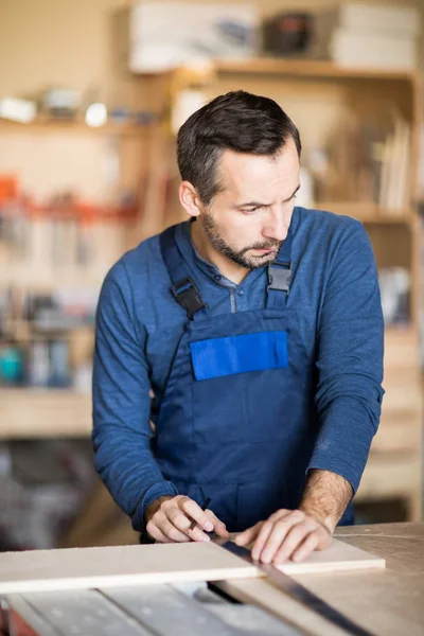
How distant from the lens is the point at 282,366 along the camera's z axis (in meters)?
1.94

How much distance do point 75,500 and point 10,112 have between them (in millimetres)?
1753

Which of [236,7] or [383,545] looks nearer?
[383,545]

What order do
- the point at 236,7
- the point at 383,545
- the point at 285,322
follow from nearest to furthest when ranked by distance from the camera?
the point at 383,545, the point at 285,322, the point at 236,7

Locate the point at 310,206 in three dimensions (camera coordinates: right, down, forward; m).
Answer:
(0.44, -0.50, 4.36)

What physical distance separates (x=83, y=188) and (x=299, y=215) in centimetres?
269

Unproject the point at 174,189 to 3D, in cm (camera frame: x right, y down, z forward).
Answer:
(-16, -56, 425)

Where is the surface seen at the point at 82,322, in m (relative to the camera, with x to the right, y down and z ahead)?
(-0.58, 0.02, 4.38)

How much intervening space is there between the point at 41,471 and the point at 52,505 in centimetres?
18

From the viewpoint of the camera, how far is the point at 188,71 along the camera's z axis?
4.12m

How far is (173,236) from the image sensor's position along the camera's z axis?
6.77 feet

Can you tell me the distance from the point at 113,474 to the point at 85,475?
270 cm

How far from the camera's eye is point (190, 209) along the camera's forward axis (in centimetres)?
201

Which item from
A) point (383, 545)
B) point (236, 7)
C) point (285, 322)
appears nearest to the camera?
point (383, 545)

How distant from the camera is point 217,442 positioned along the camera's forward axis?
6.34 feet

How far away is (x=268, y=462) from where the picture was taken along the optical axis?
6.38 feet

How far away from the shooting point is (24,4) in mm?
4496

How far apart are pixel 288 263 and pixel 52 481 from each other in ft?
9.17

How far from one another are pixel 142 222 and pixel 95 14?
3.24ft

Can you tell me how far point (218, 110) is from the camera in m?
1.90

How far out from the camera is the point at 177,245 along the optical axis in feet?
6.71

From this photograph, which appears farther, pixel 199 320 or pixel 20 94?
pixel 20 94
